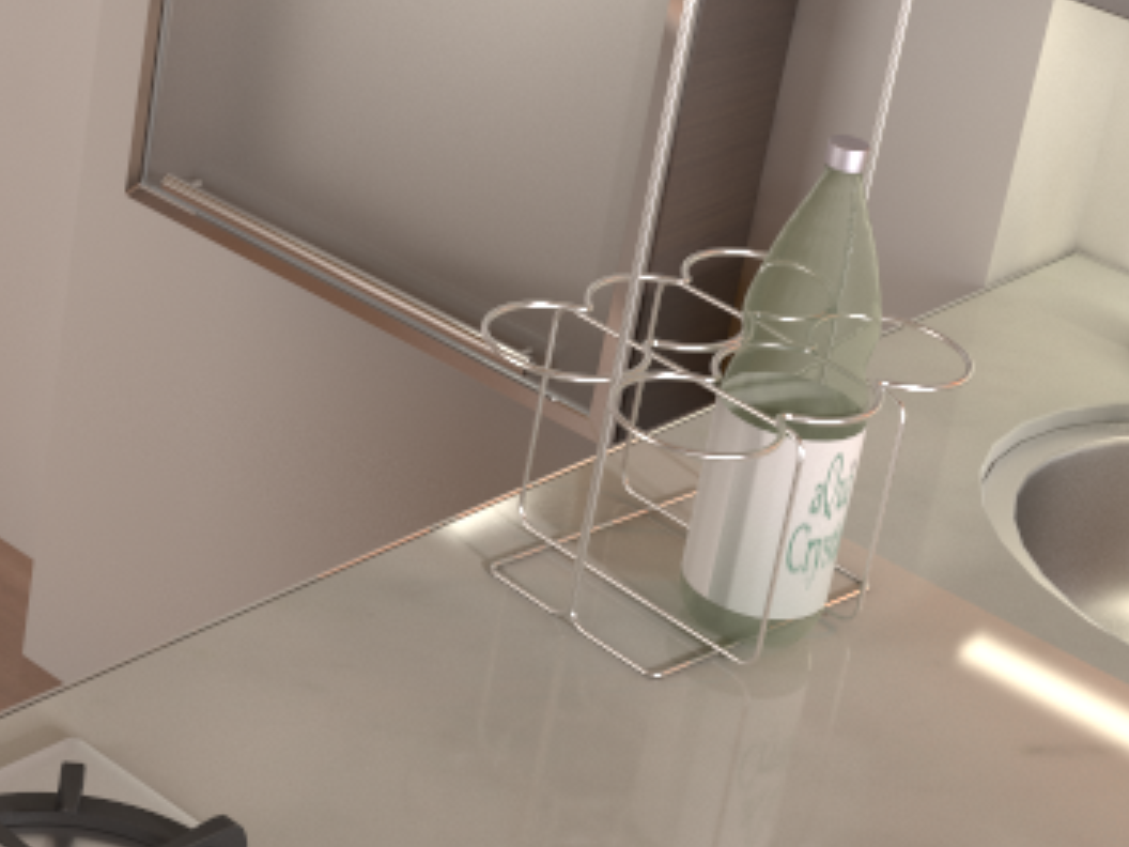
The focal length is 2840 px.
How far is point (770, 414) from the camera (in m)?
1.669
